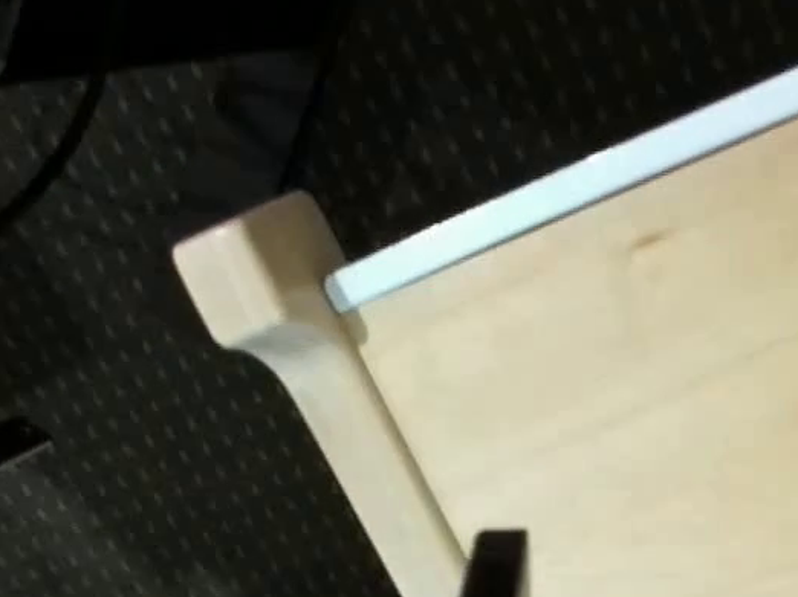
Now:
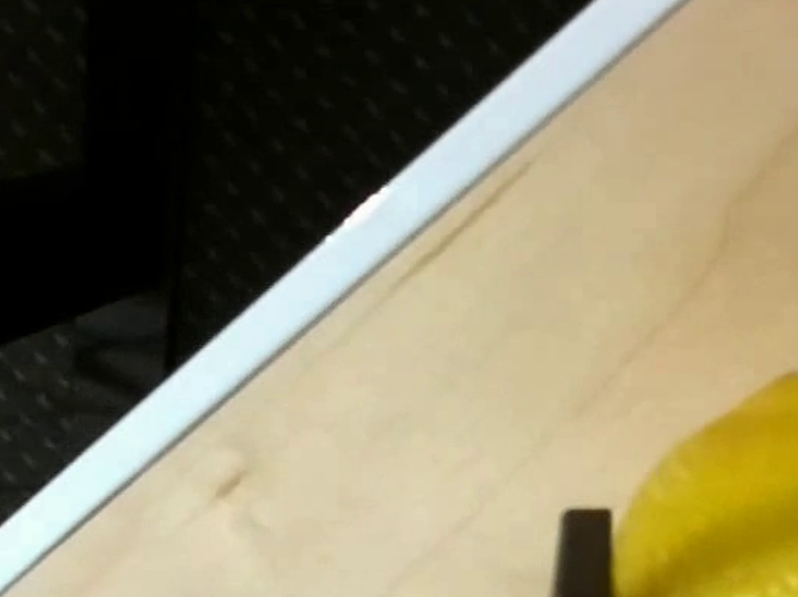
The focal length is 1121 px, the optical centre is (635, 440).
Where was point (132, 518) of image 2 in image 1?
[558, 245]
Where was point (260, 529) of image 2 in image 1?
[655, 283]
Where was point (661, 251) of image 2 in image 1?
out of view
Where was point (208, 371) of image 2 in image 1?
[665, 145]
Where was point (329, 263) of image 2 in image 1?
out of view
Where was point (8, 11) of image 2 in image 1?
out of view
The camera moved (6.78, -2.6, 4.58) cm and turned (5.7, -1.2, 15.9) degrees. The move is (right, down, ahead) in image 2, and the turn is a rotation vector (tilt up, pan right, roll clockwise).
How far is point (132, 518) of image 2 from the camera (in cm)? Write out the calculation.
Match in image 1: (558, 245)
Lens distortion: small
With the camera's turn undone = (558, 245) rotated by (-5.7, 1.2, -15.9) degrees = (547, 382)
Parallax in x = 547 - 132 = 415 px
Pixels from centre = 547 - 635 = -88 px
Depth = (focal length * move right - pixels from centre * move ahead) / parallax = (1121 * 6.78 - (-88) * 4.58) / 415 = (7600.38 - (-403.04)) / 415 = 8003.42 / 415 = 19.3 cm
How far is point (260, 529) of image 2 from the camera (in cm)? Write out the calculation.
Match in image 1: (655, 283)
Lens distortion: small
With the camera's turn undone = (655, 283) rotated by (-5.7, 1.2, -15.9) degrees = (650, 391)
Parallax in x = 650 - 260 = 390 px
Pixels from centre = 650 - 635 = 15 px
Depth = (focal length * move right - pixels from centre * move ahead) / parallax = (1121 * 6.78 - 15 * 4.58) / 390 = (7600.38 - 68.7) / 390 = 7531.68 / 390 = 19.3 cm
